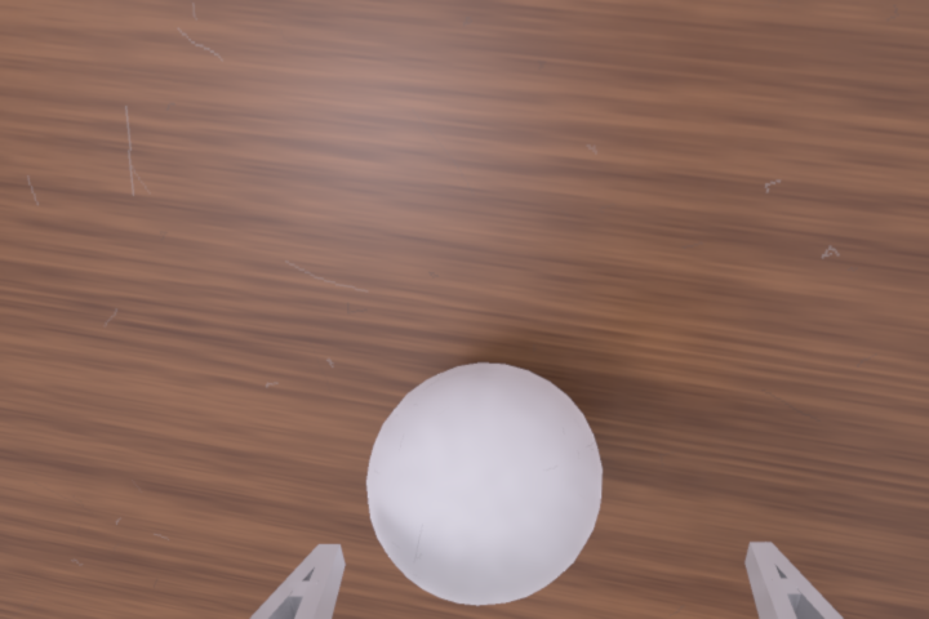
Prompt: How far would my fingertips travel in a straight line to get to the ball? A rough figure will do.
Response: It measures 0.02 metres.

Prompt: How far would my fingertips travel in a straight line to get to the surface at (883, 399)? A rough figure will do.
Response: It measures 0.10 metres.

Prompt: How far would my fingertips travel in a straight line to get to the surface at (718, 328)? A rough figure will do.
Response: It measures 0.07 metres.

